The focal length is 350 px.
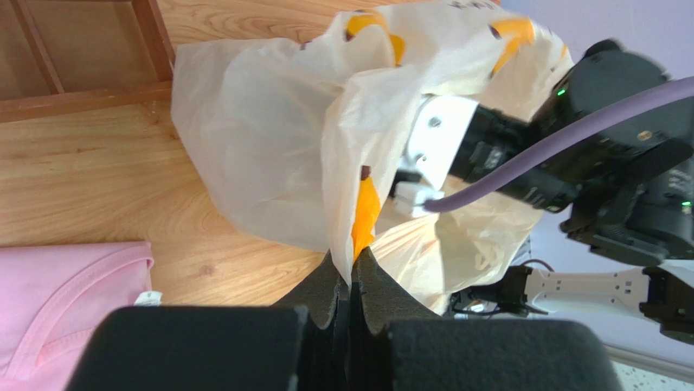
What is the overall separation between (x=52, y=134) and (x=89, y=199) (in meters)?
0.058

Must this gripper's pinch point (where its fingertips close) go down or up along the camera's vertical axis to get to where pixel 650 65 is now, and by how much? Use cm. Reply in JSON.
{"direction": "up", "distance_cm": 8.6}

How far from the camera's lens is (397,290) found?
9.3 cm

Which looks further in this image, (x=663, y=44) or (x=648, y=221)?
(x=663, y=44)

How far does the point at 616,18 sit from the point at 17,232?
1.000 m

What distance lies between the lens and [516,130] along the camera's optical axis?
0.211 meters

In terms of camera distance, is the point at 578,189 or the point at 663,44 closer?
the point at 578,189

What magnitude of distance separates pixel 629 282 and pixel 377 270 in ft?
1.603

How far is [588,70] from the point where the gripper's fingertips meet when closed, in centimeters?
14.8

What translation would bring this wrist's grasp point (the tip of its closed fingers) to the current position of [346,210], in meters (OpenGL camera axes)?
(-0.001, 0.015, 0.037)

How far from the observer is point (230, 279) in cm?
38.8

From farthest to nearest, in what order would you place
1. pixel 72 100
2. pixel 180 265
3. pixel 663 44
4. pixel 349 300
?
pixel 663 44 > pixel 180 265 > pixel 72 100 > pixel 349 300

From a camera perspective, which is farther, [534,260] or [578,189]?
[534,260]

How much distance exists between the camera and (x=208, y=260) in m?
0.372

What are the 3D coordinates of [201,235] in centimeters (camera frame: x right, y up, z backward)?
(-15.7, -3.8, -36.7)

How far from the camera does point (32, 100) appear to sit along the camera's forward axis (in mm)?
243

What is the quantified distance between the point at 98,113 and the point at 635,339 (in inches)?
42.34

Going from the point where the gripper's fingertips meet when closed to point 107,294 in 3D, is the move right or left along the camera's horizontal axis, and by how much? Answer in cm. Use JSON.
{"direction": "left", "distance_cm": 20.4}

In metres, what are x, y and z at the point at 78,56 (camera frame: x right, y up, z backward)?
(-0.230, 0.120, -0.293)

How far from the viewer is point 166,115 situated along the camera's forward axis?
34.4 cm

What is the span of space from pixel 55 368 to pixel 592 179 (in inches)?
16.18

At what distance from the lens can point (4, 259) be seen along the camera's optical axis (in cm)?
25.8

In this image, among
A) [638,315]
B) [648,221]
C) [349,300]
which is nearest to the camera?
[349,300]

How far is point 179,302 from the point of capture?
0.353 m

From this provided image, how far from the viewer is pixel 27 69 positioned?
0.270 m

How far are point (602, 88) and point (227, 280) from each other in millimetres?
367

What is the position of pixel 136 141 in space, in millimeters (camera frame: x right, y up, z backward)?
(-201, 54, -326)
